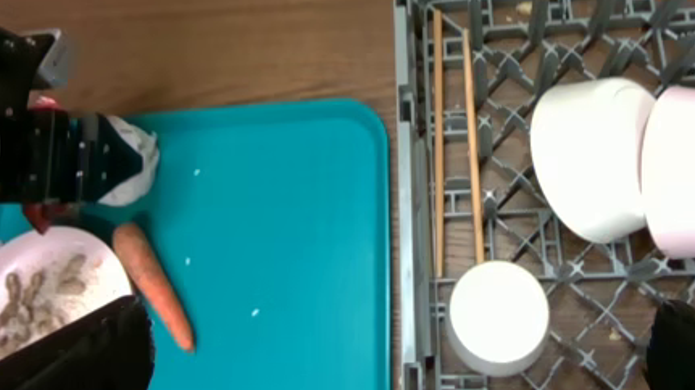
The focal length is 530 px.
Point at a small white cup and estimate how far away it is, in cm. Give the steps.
Position in the image: (590, 113)
Endpoints: (584, 238), (594, 80)
Size in pixels = sqrt((594 - 584)^2 + (238 - 80)^2) = 158 px
Physical size ≈ 10.5 cm
Distance from the camera = focal length * physical size / size in pixels = 530 * 10.5 / 158 = 35.2 cm
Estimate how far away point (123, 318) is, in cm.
8.6
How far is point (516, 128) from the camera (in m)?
0.453
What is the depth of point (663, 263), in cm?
32.4
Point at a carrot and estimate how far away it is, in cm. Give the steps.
Position in the image: (133, 248)
Endpoints: (120, 226), (186, 349)
Size in pixels = sqrt((186 - 120)^2 + (349 - 226)^2) = 140 px
Physical size ≈ 12.4 cm
Distance from the camera = focal length * physical size / size in pixels = 530 * 12.4 / 140 = 46.9 cm
